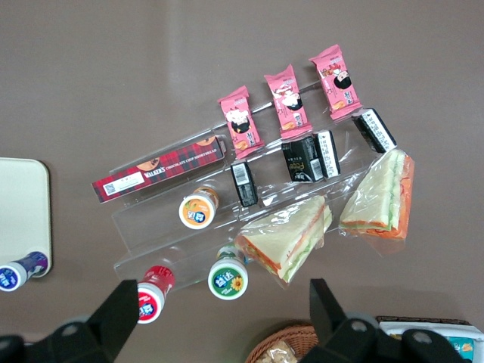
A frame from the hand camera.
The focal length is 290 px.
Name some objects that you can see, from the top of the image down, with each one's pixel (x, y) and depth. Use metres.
1. pink snack packet: [283, 87]; 0.518 m
2. pink snack packet: [342, 100]; 0.520 m
3. small black box: [368, 122]; 0.449 m
4. pink snack packet: [243, 133]; 0.533 m
5. small black box: [326, 149]; 0.457 m
6. red plaid cookie box: [180, 161]; 0.500 m
7. small black box: [303, 163]; 0.465 m
8. small black box: [243, 178]; 0.468 m
9. wrapped sandwich: [380, 206]; 0.366 m
10. white plastic tray: [25, 215]; 0.636 m
11. clear plastic display stand: [152, 231]; 0.610 m
12. wrapped sandwich: [282, 240]; 0.386 m
13. white bottle green lid: [228, 278]; 0.398 m
14. brown wicker basket: [302, 338]; 0.618 m

